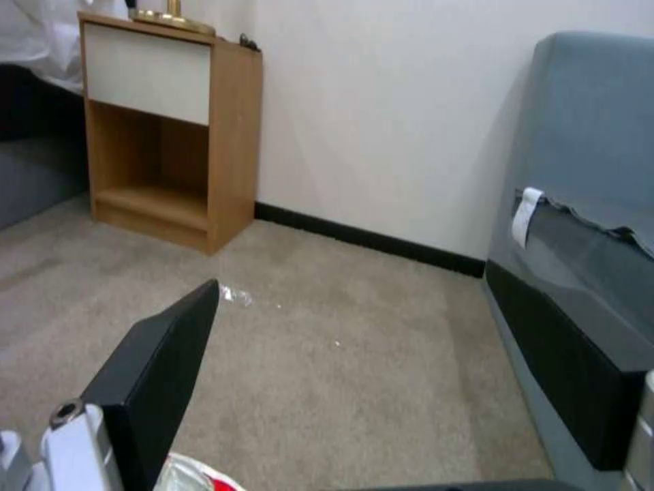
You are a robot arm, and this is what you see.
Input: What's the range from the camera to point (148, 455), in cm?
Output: Maybe 7.9 cm.
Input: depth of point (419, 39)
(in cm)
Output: Approximately 102.5 cm.
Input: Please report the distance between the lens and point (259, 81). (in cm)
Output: It's roughly 112.6 cm from the lens.
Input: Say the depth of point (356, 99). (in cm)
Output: I'd say 110.4 cm.
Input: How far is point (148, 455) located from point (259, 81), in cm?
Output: About 115.0 cm apart.
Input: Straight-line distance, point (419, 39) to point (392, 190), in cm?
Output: Just about 35.9 cm.
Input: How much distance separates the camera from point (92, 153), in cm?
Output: Roughly 97.0 cm from the viewpoint.
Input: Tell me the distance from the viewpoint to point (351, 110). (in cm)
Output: That's 111.4 cm.
